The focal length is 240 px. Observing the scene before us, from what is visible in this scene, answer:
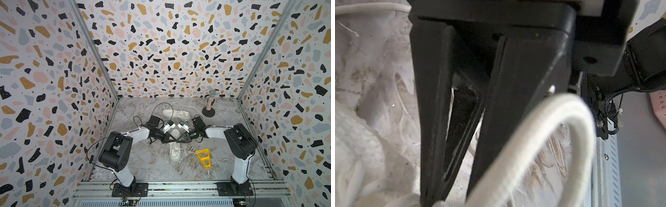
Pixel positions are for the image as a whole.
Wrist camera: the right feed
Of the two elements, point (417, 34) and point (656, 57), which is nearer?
point (417, 34)

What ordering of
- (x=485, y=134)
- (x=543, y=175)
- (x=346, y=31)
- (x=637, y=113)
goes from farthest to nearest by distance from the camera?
(x=637, y=113)
(x=543, y=175)
(x=346, y=31)
(x=485, y=134)

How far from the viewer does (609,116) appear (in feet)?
1.649

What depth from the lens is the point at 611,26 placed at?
96 millimetres

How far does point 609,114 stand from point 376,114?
0.456 meters

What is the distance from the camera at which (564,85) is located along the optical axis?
3.93 inches

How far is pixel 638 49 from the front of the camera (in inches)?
16.21

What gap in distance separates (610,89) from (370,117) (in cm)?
40.0

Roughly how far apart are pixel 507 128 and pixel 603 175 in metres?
0.371

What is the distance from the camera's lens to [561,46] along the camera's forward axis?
8.7 cm

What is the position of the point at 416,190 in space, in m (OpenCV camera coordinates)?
(-0.048, 0.046, 0.130)

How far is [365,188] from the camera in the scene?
0.108m

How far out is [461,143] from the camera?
0.128 m

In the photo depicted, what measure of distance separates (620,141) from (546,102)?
47.8 cm

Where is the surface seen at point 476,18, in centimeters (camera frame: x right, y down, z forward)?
(-1.1, -3.2, 9.6)

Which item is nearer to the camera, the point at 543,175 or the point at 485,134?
the point at 485,134

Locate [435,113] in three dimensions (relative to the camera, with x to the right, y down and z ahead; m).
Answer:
(-0.029, 0.004, 0.100)

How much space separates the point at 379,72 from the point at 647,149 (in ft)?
2.069

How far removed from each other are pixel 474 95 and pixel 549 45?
56mm

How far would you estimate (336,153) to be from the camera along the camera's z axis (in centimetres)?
10.7

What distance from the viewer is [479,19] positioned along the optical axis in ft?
0.313

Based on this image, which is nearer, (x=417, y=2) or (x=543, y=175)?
(x=417, y=2)

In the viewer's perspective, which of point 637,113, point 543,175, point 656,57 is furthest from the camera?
point 637,113
